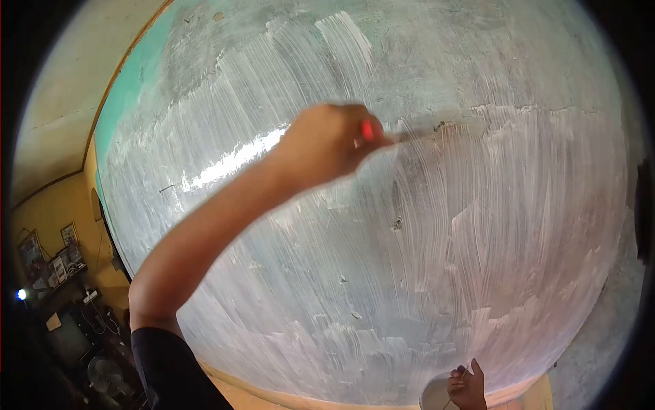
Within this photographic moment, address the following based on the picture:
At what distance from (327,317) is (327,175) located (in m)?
0.47

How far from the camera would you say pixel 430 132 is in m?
0.32

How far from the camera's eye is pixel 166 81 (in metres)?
0.40

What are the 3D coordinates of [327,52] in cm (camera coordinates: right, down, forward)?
(-0.8, -28.9, 30.3)

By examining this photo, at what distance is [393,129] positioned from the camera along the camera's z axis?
1.088 ft

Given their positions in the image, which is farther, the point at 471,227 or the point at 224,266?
the point at 224,266

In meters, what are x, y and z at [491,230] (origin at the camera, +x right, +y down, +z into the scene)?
(0.331, 0.039, 0.341)

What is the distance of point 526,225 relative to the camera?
312 millimetres

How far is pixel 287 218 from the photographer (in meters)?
0.45

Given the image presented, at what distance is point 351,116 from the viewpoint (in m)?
0.17

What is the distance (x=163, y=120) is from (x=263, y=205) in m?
0.60

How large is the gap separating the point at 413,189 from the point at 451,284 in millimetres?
251

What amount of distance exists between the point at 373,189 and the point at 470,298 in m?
0.38

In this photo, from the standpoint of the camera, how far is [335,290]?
493 mm

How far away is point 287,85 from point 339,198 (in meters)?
0.25

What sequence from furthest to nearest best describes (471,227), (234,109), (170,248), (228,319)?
(228,319) > (234,109) > (471,227) > (170,248)

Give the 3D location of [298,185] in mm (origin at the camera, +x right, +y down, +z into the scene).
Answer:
(-30, -24, 190)

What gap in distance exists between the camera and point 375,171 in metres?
0.37

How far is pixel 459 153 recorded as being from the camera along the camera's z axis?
0.31 metres

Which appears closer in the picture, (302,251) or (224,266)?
(302,251)

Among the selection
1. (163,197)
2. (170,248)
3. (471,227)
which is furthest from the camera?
(163,197)

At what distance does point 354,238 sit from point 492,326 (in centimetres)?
53.9
